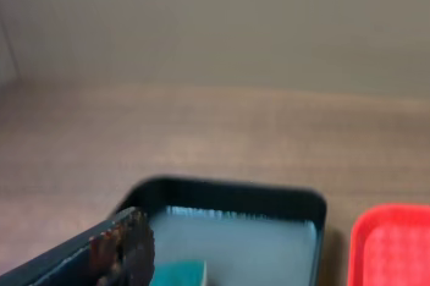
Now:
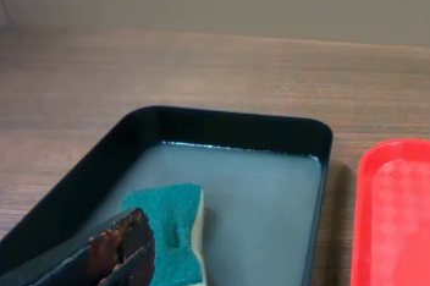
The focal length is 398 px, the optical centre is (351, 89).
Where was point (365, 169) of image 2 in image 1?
[357, 235]
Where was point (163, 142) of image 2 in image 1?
[167, 207]
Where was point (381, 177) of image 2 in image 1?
[372, 244]
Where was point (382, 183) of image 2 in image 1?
[373, 250]
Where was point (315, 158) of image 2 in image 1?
[311, 226]
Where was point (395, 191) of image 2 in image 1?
[384, 258]
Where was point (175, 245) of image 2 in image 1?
out of view
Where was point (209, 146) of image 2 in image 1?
[211, 211]
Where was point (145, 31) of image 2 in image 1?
[148, 85]
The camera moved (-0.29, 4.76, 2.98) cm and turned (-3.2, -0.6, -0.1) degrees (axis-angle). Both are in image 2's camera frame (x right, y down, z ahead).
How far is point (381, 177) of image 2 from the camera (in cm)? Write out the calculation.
In image 1: (372, 244)
Lens distortion: small
With the camera's turn undone = (372, 244) rotated by (3.2, 0.6, 0.1) degrees = (375, 219)
Disparity in y = 219 − 177 = 42 px
Pixels from centre = 219 − 89 = 130 px
Depth = (focal length × move down − pixels from centre × move ahead) / disparity = (398 × 4.76 − 130 × 2.98) / 42 = (1894.48 − 387.4) / 42 = 1507.08 / 42 = 35.9 cm
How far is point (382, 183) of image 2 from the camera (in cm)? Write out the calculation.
In image 1: (373, 250)
Lens distortion: small
With the camera's turn undone = (373, 250) rotated by (3.2, 0.6, 0.1) degrees = (376, 225)
Disparity in y = 225 − 183 = 42 px
Pixels from centre = 225 − 89 = 136 px
Depth = (focal length × move down − pixels from centre × move ahead) / disparity = (398 × 4.76 − 136 × 2.98) / 42 = (1894.48 − 405.28) / 42 = 1489.2 / 42 = 35.5 cm
